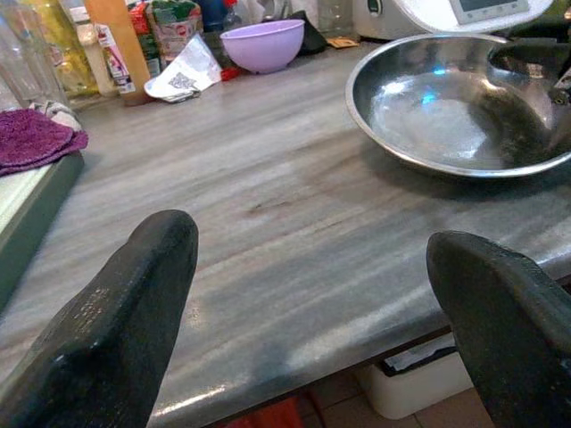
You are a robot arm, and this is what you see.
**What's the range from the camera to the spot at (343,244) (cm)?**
About 19.9 cm.

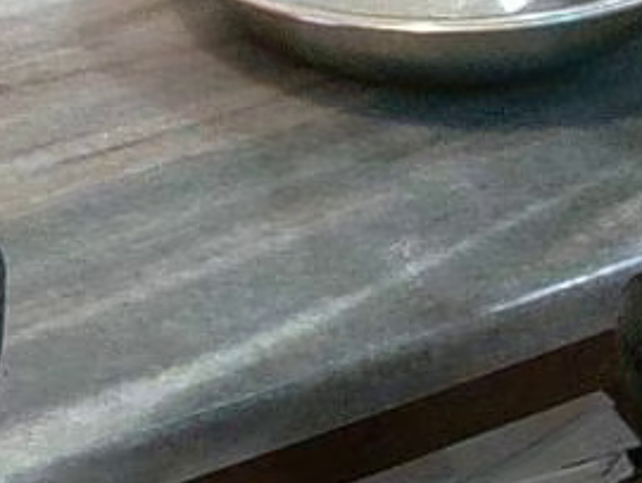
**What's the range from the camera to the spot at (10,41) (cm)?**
About 24.8 cm.

